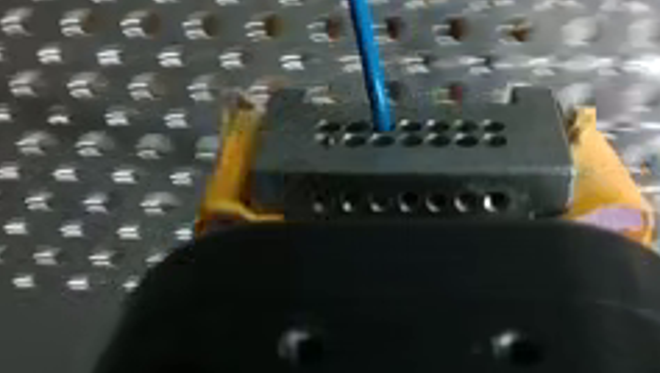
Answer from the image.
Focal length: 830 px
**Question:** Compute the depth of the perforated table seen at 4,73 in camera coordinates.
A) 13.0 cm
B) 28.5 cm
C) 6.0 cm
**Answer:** B)

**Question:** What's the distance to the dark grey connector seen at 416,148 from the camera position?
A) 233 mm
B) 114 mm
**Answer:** B)

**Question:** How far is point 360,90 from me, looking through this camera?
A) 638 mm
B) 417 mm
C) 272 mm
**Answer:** C)

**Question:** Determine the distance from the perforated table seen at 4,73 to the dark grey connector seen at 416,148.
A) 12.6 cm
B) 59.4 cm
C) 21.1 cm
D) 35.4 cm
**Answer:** C)

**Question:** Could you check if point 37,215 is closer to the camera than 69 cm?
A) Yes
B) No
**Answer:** A)

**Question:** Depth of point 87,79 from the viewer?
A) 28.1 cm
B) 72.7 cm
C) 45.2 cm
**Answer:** A)

